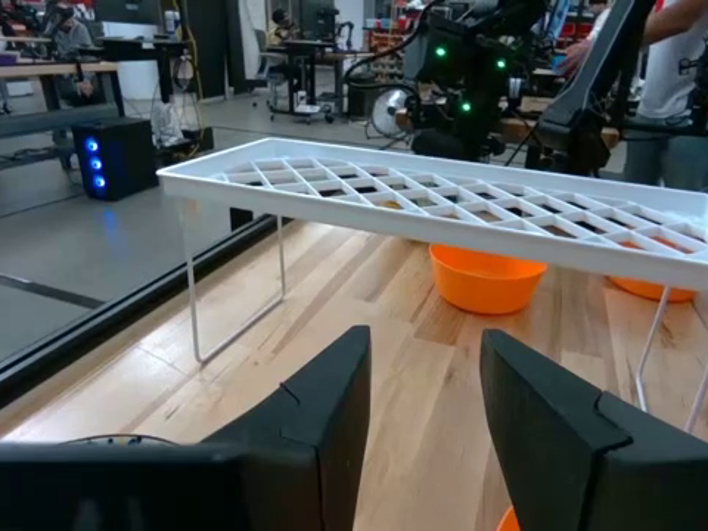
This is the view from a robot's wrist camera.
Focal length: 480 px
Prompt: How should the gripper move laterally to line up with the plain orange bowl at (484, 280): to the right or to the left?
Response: right

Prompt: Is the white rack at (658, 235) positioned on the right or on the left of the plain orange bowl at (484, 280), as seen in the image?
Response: right

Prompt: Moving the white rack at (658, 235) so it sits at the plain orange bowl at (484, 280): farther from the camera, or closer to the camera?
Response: farther

